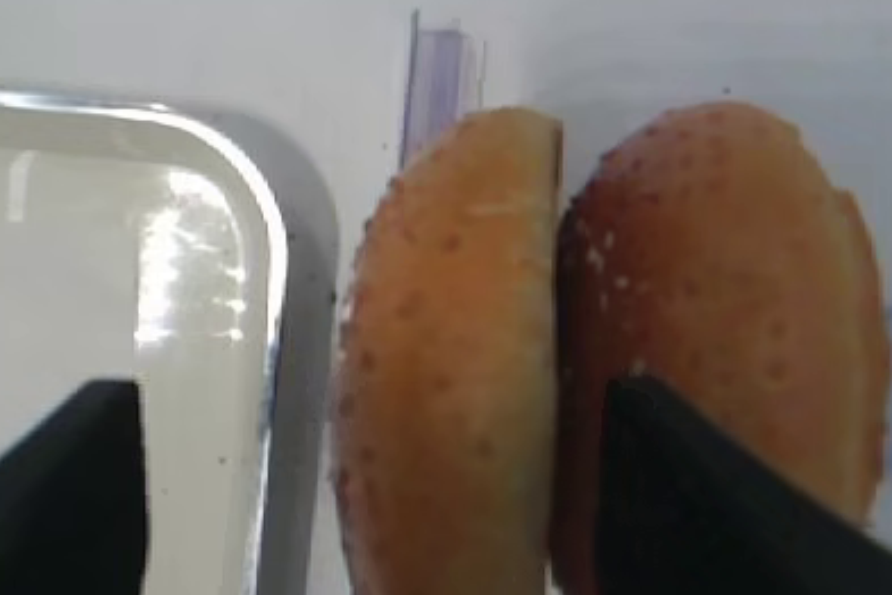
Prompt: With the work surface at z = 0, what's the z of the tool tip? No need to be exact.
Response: 11 centimeters

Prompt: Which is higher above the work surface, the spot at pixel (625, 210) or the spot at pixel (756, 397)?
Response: The spot at pixel (756, 397)

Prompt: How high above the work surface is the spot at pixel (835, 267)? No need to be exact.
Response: 9 centimeters

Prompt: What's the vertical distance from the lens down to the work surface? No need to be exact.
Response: 23 centimeters

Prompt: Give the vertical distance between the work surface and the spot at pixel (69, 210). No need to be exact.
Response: 0 centimeters

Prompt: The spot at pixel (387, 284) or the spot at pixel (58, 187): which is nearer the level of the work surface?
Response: The spot at pixel (58, 187)

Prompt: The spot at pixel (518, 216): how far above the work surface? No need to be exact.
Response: 10 centimeters

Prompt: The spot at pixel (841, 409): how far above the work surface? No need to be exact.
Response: 10 centimeters

